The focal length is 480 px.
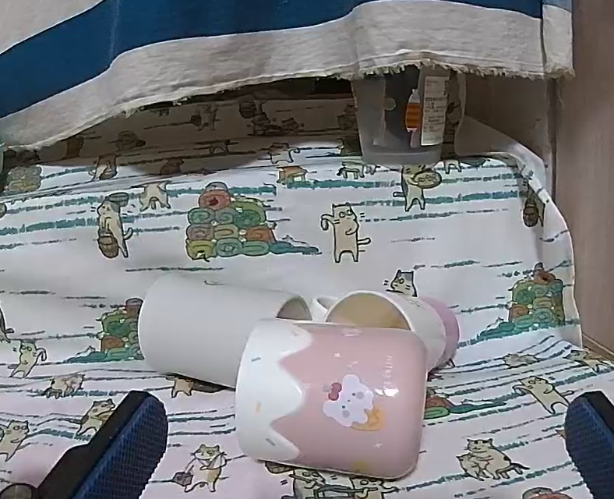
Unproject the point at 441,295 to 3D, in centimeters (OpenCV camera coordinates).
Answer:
(12.4, 4.3, 43.0)

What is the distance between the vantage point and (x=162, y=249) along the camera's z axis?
391 millimetres

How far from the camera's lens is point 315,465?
235 mm

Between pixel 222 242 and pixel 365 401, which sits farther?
pixel 222 242

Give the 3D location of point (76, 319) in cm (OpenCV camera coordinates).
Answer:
(-21.4, 6.2, 40.3)

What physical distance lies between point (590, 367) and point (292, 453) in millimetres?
256

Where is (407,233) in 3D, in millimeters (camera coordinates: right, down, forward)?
(89, -14, 420)

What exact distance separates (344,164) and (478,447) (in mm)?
255

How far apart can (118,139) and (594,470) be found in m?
0.545

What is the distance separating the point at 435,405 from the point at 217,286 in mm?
180

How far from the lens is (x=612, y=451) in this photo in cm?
7.6

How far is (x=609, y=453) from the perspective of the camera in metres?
0.078

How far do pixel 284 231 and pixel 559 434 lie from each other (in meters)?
0.266

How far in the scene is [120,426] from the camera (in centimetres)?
9.5

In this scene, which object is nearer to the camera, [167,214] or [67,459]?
[67,459]

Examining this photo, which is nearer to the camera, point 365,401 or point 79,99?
point 365,401

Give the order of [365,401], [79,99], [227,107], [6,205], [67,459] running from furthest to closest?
[227,107]
[79,99]
[6,205]
[365,401]
[67,459]

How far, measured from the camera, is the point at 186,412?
327mm

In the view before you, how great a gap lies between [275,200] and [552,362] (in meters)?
0.274

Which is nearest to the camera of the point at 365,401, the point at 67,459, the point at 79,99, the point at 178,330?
the point at 67,459

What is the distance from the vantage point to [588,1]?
1.039 feet

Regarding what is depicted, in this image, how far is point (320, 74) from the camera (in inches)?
15.95

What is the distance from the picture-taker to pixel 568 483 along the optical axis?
0.215 metres
